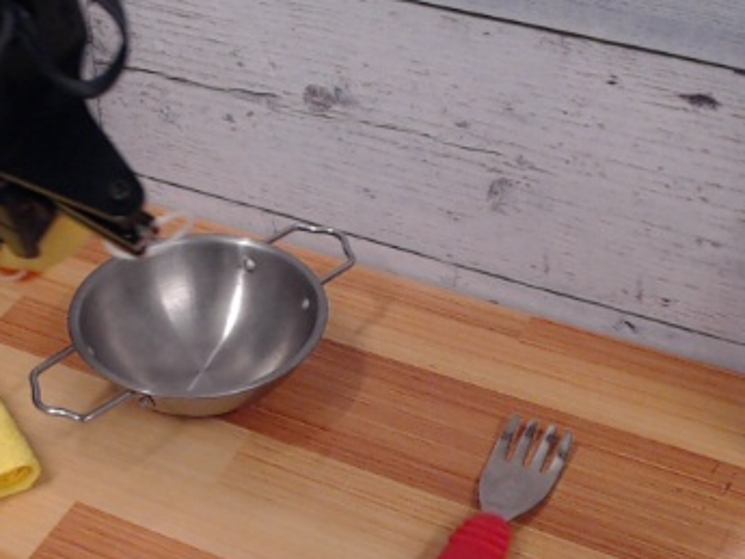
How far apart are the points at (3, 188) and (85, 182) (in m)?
0.030
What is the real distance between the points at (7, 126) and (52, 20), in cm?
2.8
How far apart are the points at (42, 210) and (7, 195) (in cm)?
1.3
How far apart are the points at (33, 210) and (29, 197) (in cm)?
0.7
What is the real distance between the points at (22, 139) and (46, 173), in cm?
1.2
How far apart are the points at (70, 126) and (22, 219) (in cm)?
3.2
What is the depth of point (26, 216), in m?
0.358
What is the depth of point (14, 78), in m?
0.321
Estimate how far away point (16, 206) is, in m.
0.353
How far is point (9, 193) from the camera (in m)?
0.353
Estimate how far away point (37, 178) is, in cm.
33.8
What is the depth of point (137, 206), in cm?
33.5
